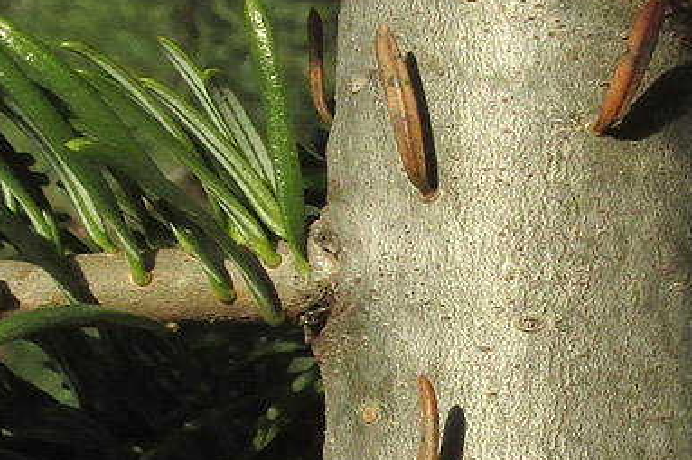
[request] I want to know how far the dead brown needle on trunk @ [403, 110] is from the camera.
[reply] 23.4cm
[request] What does the dead brown needle on trunk @ [403, 110] measure across?
[reply] 0.3cm
[request] Length of the dead brown needle on trunk @ [403, 110]?
[reply] 1.8cm
